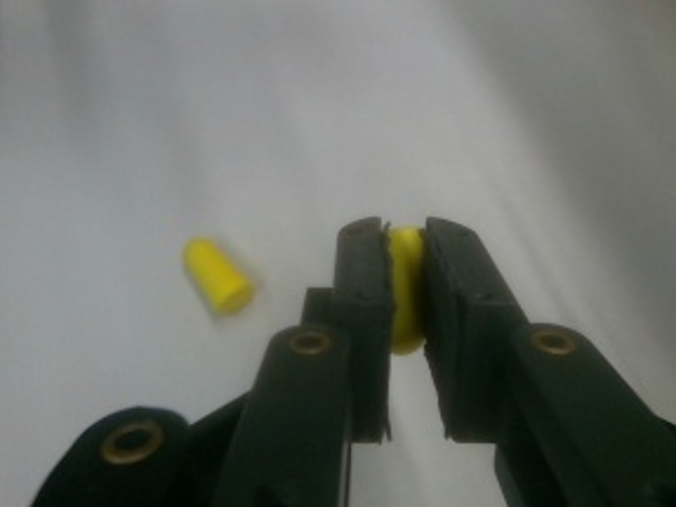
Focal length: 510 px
1. Estimate the small yellow foam plug at 224,284's real width, not how big it looks in the image. I need it in cm. Roughly is fine. Answer in JSON.
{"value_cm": 1}
